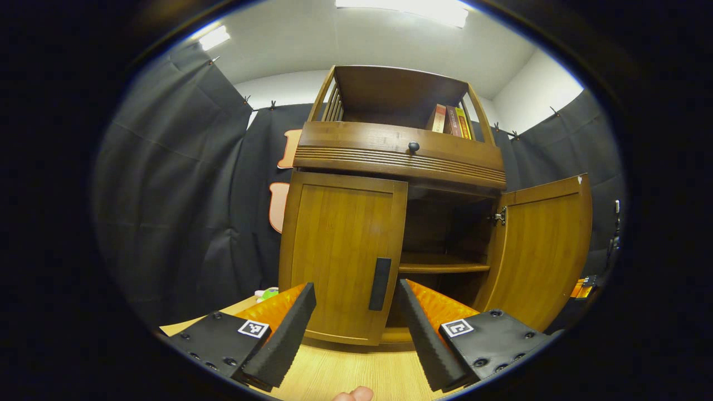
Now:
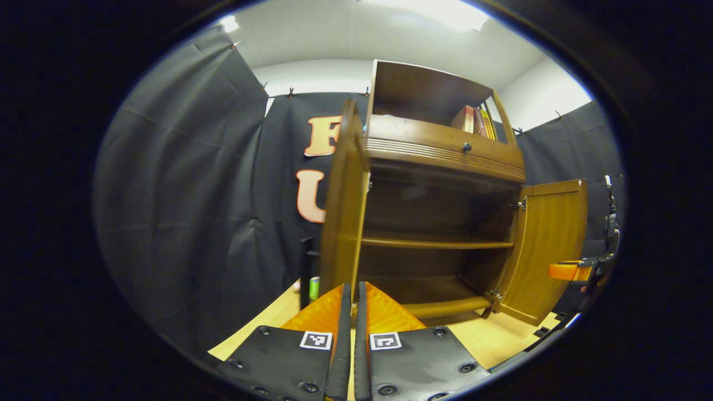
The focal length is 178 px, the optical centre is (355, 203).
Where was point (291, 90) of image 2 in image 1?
[272, 103]
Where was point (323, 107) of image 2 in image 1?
[300, 119]
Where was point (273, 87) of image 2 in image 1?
[257, 100]
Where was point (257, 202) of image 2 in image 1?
[234, 212]
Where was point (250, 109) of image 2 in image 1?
[231, 123]
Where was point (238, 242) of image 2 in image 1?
[214, 248]
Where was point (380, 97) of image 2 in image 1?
[348, 103]
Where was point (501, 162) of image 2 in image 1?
[474, 164]
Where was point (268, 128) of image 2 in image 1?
[249, 141]
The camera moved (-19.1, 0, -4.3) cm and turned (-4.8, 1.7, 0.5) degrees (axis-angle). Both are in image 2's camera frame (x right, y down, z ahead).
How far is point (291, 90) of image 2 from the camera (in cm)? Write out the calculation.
Match in image 1: (272, 103)
Lens distortion: too large to triangulate
Estimated depth: about 104.9 cm
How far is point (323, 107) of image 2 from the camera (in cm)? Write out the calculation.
Match in image 1: (300, 119)
Lens distortion: too large to triangulate
Estimated depth: about 100.2 cm
